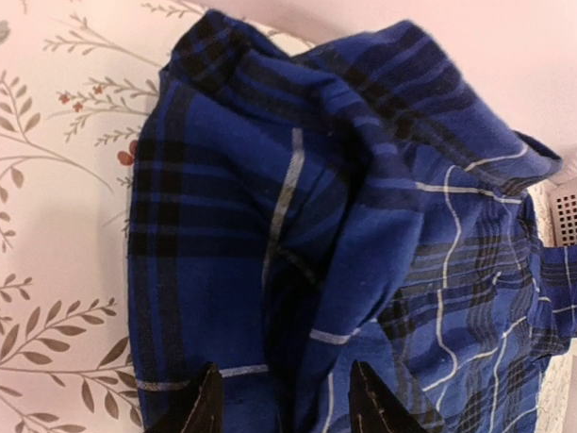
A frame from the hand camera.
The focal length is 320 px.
> Estimate depth: the surface at (229, 367). No need to be exact. Write numbers in words.
Ten centimetres
> Of the surface at (313, 74) and the surface at (510, 251), which is a longer way from the camera?
The surface at (510, 251)
> Give the depth of the surface at (226, 286) relative to the camera. No need to be exact. Write numbers in words.
Eleven centimetres
